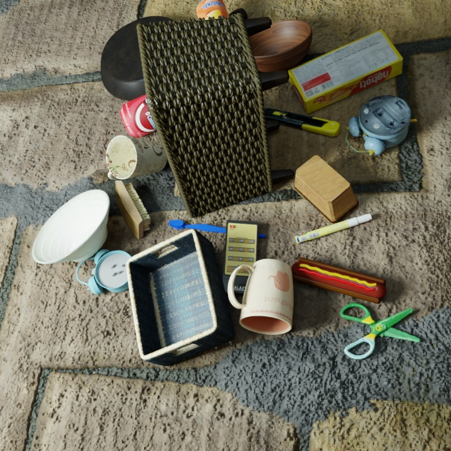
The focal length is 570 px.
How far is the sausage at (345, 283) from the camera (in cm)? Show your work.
Edges: (292, 267), (386, 292)
Actual size ≈ 15.6 cm
Size in pixels = √((386 − 292)² + (292 − 267)²) = 97 px
Distance = focal length × actual size ÷ size in pixels = 570 × 15.6 ÷ 97 = 91.7 cm
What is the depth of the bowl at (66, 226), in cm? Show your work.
Edges: (34, 260), (108, 196)
Actual size ≈ 18.2 cm
Size in pixels = √((108 − 34)² + (260 − 196)²) = 98 px
Distance = focal length × actual size ÷ size in pixels = 570 × 18.2 ÷ 98 = 105.9 cm
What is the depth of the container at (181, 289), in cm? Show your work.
Edges: (161, 242), (192, 357)
Actual size ≈ 19.8 cm
Size in pixels = √((192 − 161)² + (357 − 242)²) = 119 px
Distance = focal length × actual size ÷ size in pixels = 570 × 19.8 ÷ 119 = 94.8 cm
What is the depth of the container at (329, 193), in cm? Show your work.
Edges: (300, 166), (350, 211)
Actual size ≈ 11.6 cm
Size in pixels = √((350 − 300)² + (211 − 166)²) = 67 px
Distance = focal length × actual size ÷ size in pixels = 570 × 11.6 ÷ 67 = 98.7 cm
